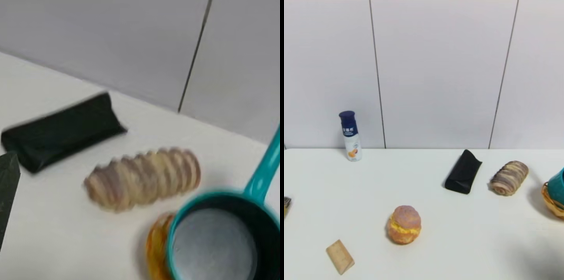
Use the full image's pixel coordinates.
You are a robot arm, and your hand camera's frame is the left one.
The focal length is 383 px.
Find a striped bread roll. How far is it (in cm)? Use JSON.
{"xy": [143, 177], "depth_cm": 47.1}
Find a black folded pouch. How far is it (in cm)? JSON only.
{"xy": [63, 130], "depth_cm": 52.6}
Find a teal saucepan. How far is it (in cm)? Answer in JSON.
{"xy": [225, 258], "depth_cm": 39.0}
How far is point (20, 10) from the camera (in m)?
0.62
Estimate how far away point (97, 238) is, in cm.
45.1
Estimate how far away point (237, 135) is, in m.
0.61
